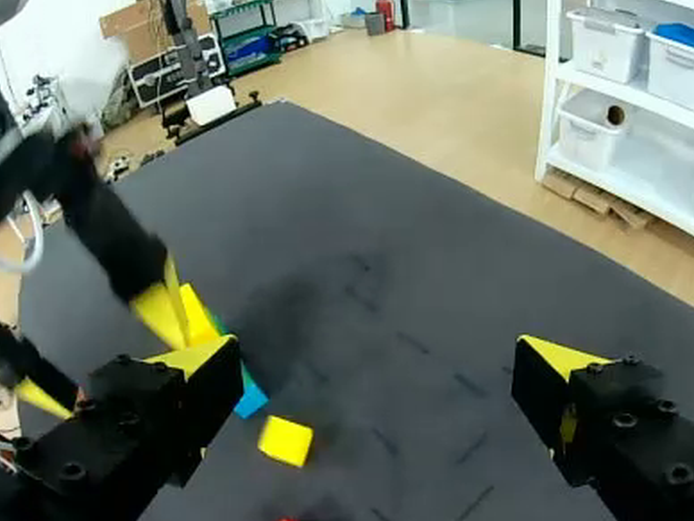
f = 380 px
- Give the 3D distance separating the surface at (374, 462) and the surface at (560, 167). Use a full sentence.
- The vector from the surface at (374, 462) to the surface at (560, 167) has a length of 153.1 centimeters.
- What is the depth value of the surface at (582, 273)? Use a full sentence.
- From where the picture was taken, the surface at (582, 273) is about 34.6 centimeters away.
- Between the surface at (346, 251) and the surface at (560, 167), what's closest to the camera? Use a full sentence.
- The surface at (346, 251) and the surface at (560, 167) differ in depth, and the closer of them is the surface at (346, 251).
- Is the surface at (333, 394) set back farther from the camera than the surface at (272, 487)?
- yes
